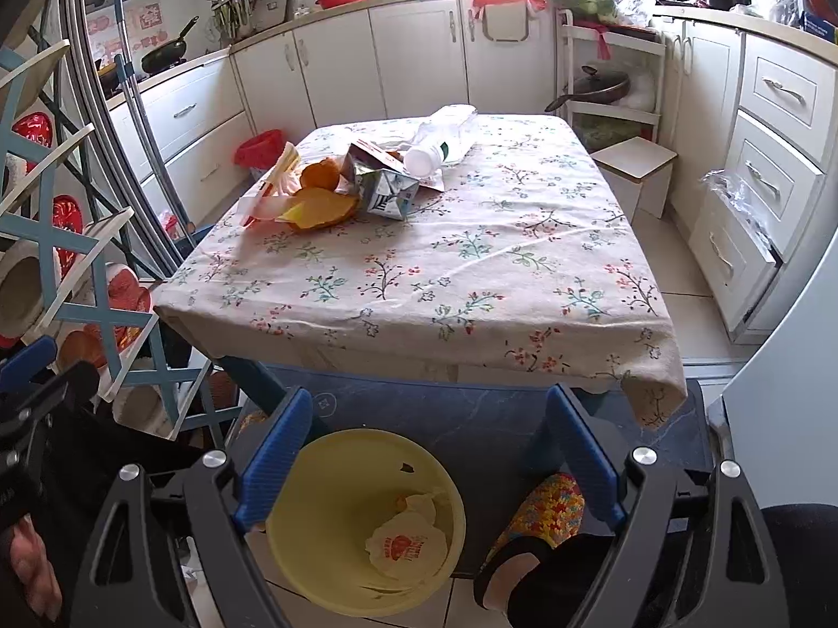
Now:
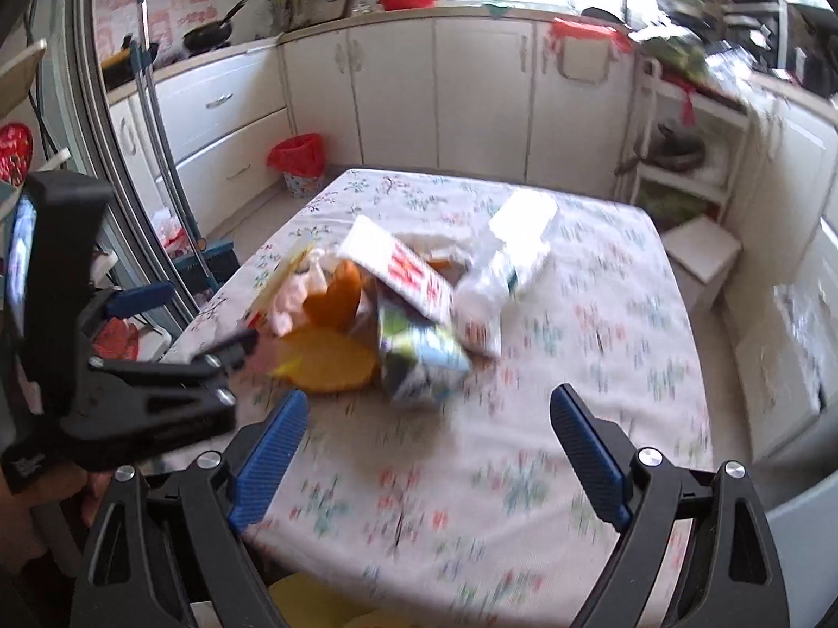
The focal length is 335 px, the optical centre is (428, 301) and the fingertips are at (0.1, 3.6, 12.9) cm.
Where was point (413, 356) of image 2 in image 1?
[377, 172]
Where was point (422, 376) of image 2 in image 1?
[386, 187]
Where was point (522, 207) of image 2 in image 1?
[447, 111]
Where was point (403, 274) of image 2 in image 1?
[366, 145]
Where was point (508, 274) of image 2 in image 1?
[439, 143]
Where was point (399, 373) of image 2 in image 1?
[371, 187]
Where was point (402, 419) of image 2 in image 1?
[378, 229]
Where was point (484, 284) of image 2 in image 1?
[423, 148]
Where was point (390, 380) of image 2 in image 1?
[366, 195]
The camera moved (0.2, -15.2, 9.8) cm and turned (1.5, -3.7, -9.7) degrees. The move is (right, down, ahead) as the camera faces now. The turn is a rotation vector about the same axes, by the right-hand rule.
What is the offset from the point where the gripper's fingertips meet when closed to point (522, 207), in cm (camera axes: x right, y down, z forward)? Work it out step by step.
Same point in image 1: (447, 111)
Lens distortion: too large to triangulate
Depth by eye ~ 32.7 cm
Right of the camera ~ 9.7 cm
Down from the camera ~ -9.7 cm
Offset = (right, down, depth) - fingertips = (9.7, -9.7, 32.7) - (0.1, 3.6, 12.9) = (9.6, -13.3, 19.8) cm
Is that point where the fingertips would close? no
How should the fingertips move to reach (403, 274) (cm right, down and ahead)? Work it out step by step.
Same point in image 1: (366, 145)
Lens distortion: too large to triangulate
Depth by eye ~ 24.6 cm
Right of the camera = (x - centre x) * depth / focal length = (403 - 428) * 24.6 / 335 = -1.8 cm
Down from the camera = (y - centre y) * depth / focal length = (274 - 301) * 24.6 / 335 = -2.0 cm
Offset = (right, down, depth) - fingertips = (-1.8, -2.0, 24.6) - (0.1, 3.6, 12.9) = (-1.9, -5.6, 11.7) cm
Is that point where the fingertips would close? no
